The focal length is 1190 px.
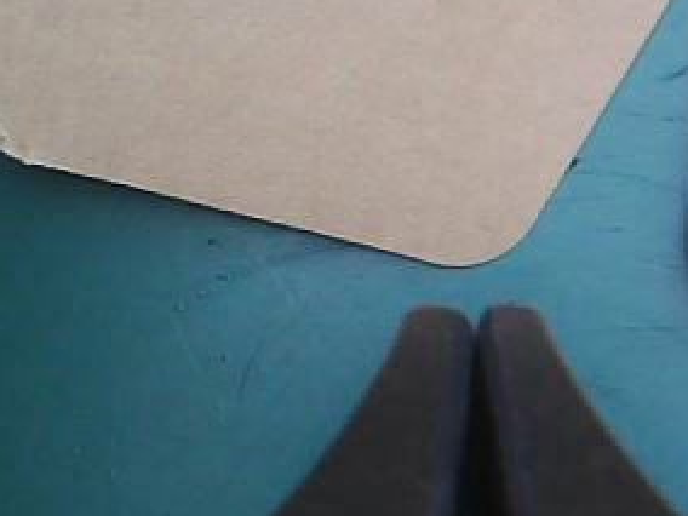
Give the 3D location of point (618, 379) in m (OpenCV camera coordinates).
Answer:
(0.056, 0.025, 0.247)

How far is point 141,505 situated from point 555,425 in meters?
0.169

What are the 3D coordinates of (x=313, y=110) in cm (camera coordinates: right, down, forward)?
(-0.6, -3.0, 24.2)

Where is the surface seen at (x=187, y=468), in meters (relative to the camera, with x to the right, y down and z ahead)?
(-0.030, 0.041, 0.249)

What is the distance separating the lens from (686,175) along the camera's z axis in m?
0.246

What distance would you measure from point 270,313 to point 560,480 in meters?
0.166

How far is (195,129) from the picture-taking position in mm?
244

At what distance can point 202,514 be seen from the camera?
24.7 centimetres

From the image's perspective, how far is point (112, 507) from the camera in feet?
0.834

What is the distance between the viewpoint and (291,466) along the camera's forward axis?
0.803 feet

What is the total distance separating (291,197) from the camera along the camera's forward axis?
0.244 m

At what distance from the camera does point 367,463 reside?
3.60 inches

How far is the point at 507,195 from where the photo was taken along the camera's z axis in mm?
241

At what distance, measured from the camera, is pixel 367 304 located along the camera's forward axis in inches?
9.62

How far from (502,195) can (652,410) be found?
0.175 ft
